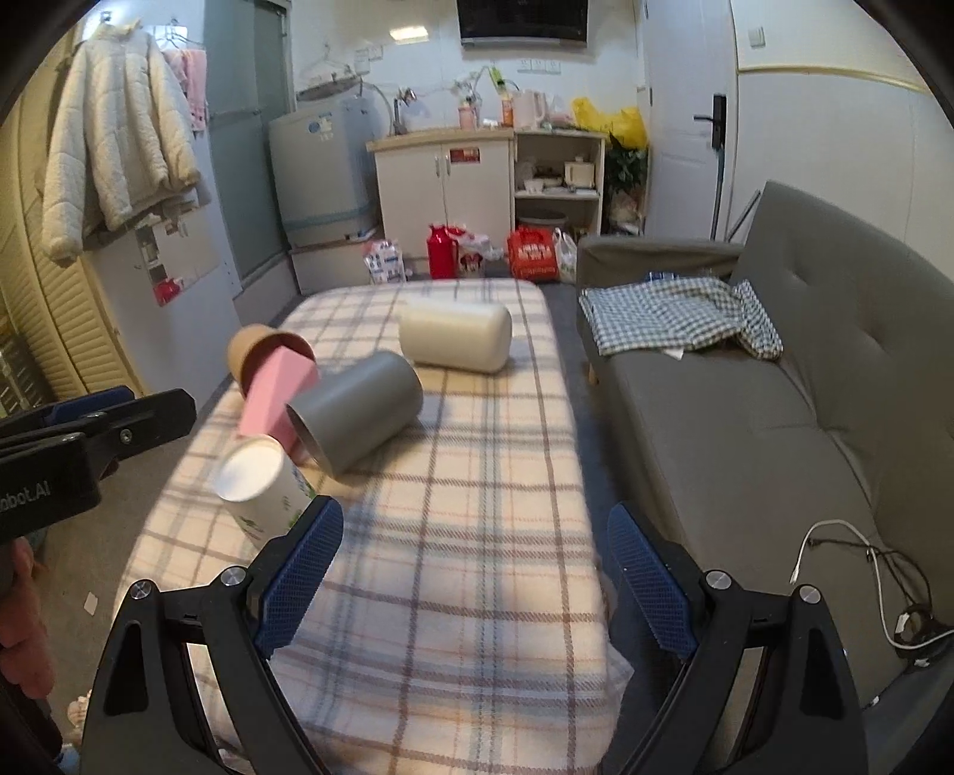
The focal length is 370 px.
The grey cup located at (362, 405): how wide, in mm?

66 millimeters

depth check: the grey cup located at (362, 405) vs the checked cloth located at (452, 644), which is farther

the grey cup

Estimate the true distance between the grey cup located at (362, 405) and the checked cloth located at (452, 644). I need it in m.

0.180 meters

